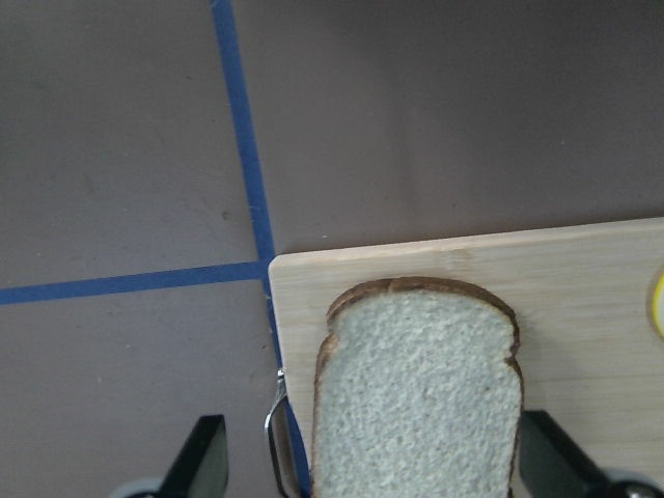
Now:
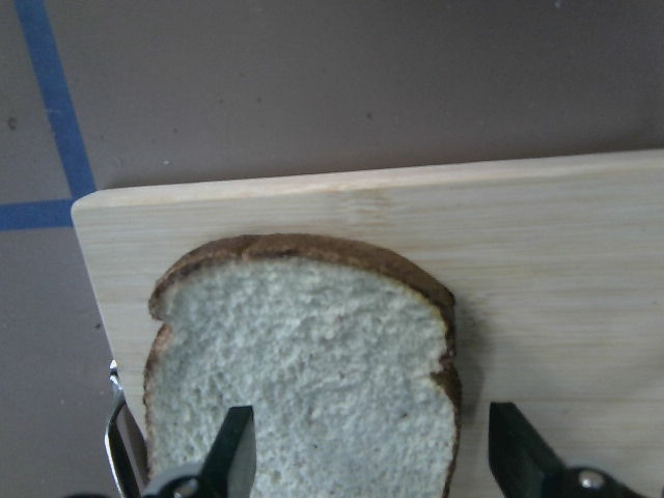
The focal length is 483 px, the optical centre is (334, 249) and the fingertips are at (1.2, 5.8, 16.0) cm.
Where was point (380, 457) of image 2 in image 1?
[471, 419]
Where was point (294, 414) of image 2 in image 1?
[414, 393]
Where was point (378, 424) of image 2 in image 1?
[470, 396]
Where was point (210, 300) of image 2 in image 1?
[365, 319]
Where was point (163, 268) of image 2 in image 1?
[327, 302]
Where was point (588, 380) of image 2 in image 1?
[599, 364]
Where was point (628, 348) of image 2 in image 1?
[622, 341]
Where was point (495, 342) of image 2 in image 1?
[539, 341]
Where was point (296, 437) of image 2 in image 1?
[415, 409]
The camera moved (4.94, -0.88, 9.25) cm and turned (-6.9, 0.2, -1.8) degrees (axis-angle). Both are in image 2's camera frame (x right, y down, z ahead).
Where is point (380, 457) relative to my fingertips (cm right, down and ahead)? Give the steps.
Match in image 1: (471, 419)
Lens distortion: small
Corrected for the turn = (471, 419) rotated by (6.9, -0.2, 1.8) degrees = (460, 360)
Shift in y = 360 − 457 = -97 px
Pixels from centre = 360 − 249 = 111 px
Depth = (focal length × move down − pixels from centre × move ahead) ÷ shift = (483 × (-0.88) − 111 × 9.25) ÷ (-97) = (-425.04 − 1026.75) ÷ (-97) = -1451.79 ÷ (-97) = 15.0 cm
Right of the camera = (x − centre x) × depth ÷ focal length = (380 − 334) × 15.0 ÷ 483 = 1.4 cm
Down from the camera = (y − centre y) × depth ÷ focal length = (457 − 249) × 15.0 ÷ 483 = 6.5 cm
Offset = (right, down, depth) − fingertips = (1.4, 6.5, 15.0) − (1.2, 5.8, 16.0) = (0.2, 0.7, -1.0) cm
Between the fingers? yes
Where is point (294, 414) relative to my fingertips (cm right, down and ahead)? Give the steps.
Match in image 1: (414, 393)
Lens distortion: small
Corrected for the turn = (414, 393) rotated by (6.9, -0.2, 1.8) degrees = (407, 334)
Shift in x = 407 − 294 = 113 px
Pixels from centre = 407 − 334 = 73 px
Depth = (focal length × move right − pixels from centre × move ahead) ÷ shift = (483 × 4.94 − 73 × 9.25) ÷ 113 = (2386.02 − 675.25) ÷ 113 = 1710.77 ÷ 113 = 15.1 cm
Right of the camera = (x − centre x) × depth ÷ focal length = (294 − 334) × 15.1 ÷ 483 = -1.3 cm
Down from the camera = (y − centre y) × depth ÷ focal length = (414 − 249) × 15.1 ÷ 483 = 5.2 cm
Offset = (right, down, depth) − fingertips = (-1.3, 5.2, 15.1) − (1.2, 5.8, 16.0) = (-2.5, -0.6, -0.9) cm
Between the fingers? maybe
